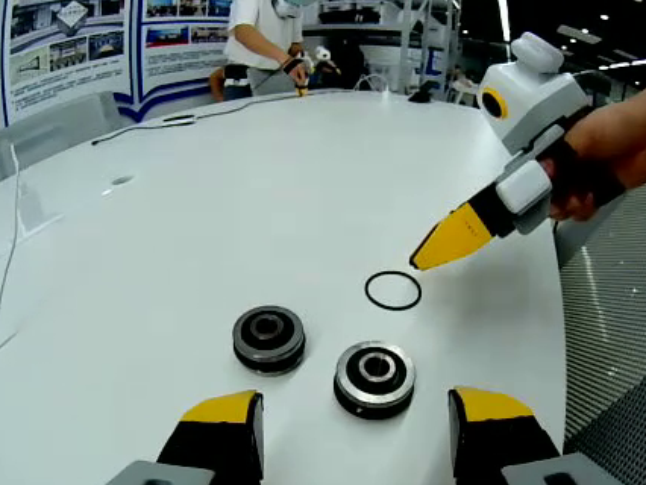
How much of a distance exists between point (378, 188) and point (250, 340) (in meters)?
0.28

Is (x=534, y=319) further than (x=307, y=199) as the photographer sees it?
No

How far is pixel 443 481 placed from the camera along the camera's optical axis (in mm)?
114

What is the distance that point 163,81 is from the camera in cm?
196.5

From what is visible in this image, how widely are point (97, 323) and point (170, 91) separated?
2435mm

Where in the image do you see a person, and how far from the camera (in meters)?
(270,17), 1.279 meters

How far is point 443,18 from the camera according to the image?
3.05 m

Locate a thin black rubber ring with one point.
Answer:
(390, 290)

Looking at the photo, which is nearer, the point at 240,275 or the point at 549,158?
the point at 549,158

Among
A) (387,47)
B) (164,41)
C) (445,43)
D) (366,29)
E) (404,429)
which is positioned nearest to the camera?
(404,429)

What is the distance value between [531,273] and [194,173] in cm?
46.0

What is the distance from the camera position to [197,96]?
2288 millimetres

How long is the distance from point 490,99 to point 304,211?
217 millimetres

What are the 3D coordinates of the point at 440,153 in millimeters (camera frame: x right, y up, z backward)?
(219, 168, -561)

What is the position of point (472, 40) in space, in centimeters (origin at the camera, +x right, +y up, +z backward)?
(266.3, 378.1, -462.2)

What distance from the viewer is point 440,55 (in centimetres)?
319.7

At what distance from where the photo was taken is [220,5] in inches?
79.90

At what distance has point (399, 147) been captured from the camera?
1.888ft

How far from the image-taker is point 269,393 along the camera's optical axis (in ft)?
0.54
